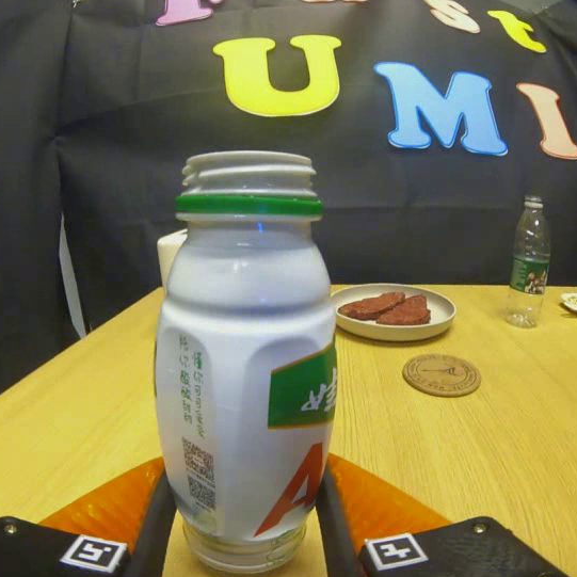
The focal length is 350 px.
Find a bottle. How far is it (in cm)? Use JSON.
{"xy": [244, 367], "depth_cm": 8.3}
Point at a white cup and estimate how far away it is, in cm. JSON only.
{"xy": [169, 244], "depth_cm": 41.9}
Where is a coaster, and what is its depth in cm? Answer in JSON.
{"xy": [443, 374], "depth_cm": 33.4}
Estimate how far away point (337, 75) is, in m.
0.59
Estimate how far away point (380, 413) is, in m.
0.30
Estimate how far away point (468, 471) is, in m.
0.21
